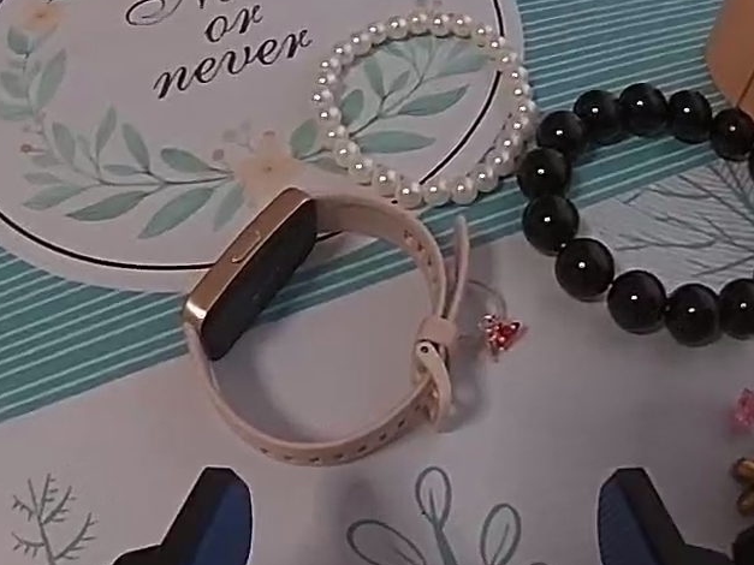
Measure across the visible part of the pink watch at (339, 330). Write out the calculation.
True span ~ 6.0 cm
Opposite edges: (182, 314), (452, 343)
Apparent span = sqrt((452 - 182)**2 + (343 - 314)**2) = 272 px
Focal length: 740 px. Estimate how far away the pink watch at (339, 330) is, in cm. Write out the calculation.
Distance from the camera = focal length * true span / apparent span = 740 * 6.0 / 272 = 16.3 cm
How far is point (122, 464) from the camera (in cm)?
16.1
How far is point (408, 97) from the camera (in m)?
0.22
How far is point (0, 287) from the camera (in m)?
0.18
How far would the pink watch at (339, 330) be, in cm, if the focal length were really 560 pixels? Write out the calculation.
Distance from the camera = focal length * true span / apparent span = 560 * 6.0 / 272 = 12.4 cm
